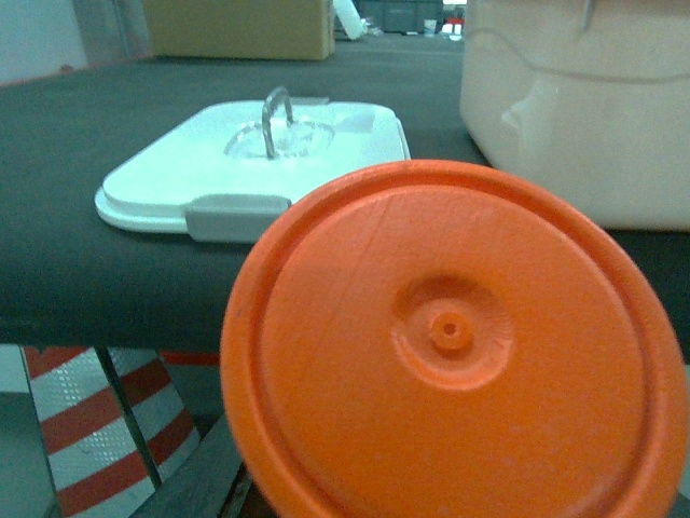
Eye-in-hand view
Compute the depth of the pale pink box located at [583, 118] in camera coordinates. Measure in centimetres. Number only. 24
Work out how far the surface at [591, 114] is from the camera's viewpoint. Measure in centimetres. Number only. 23
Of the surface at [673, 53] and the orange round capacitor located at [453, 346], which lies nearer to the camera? orange round capacitor located at [453, 346]
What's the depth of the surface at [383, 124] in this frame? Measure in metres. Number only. 0.49
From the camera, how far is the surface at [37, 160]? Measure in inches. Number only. 16
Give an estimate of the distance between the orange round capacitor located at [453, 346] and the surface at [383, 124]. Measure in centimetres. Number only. 45
